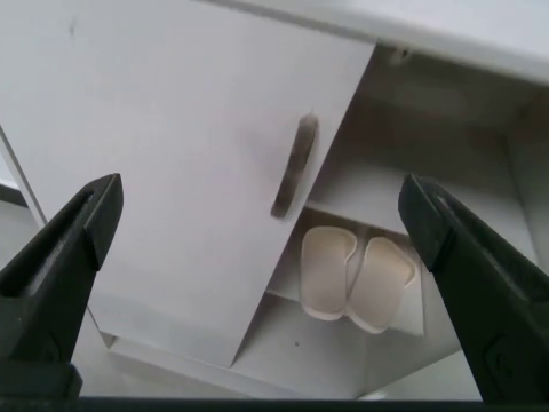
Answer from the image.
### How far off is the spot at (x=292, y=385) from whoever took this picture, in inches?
roughly 26.7in

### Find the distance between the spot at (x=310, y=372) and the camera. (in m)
roughly 0.696m

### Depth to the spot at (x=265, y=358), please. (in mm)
roughly 697mm

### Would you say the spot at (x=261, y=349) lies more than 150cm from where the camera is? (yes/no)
no

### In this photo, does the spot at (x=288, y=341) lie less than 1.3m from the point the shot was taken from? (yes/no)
yes

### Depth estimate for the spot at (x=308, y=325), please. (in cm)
roughly 74.5cm

